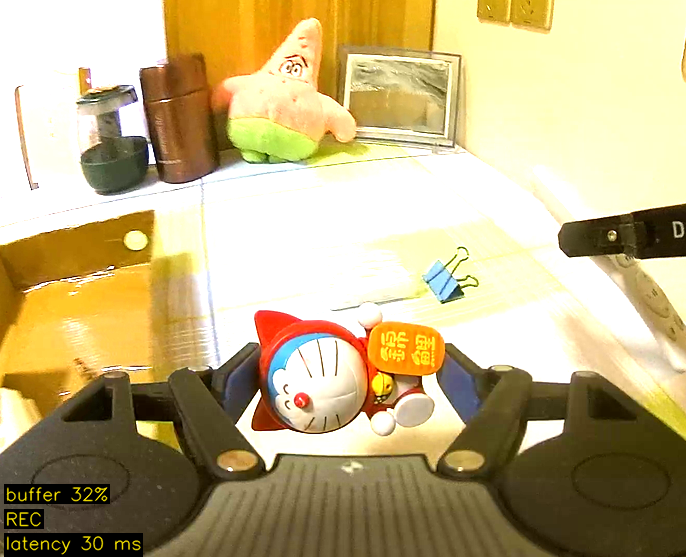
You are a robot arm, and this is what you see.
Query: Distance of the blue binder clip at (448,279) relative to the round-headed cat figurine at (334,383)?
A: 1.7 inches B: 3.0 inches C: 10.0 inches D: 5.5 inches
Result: C: 10.0 inches
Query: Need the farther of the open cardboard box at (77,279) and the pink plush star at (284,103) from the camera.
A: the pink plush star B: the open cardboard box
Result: A: the pink plush star
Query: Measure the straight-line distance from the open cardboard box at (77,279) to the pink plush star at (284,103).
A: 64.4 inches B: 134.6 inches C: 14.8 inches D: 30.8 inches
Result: C: 14.8 inches
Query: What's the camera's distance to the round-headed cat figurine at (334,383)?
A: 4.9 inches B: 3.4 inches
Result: A: 4.9 inches
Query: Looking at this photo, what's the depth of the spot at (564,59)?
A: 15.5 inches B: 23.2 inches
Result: A: 15.5 inches
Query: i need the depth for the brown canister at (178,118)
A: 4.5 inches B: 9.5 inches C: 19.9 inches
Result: C: 19.9 inches
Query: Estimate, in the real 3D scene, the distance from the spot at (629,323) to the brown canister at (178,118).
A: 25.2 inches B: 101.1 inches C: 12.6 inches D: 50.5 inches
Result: A: 25.2 inches
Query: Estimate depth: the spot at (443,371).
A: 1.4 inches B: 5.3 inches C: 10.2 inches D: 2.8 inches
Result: B: 5.3 inches
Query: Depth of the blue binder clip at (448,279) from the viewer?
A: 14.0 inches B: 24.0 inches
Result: A: 14.0 inches
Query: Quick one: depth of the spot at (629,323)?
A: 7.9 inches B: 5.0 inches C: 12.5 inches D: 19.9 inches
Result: C: 12.5 inches
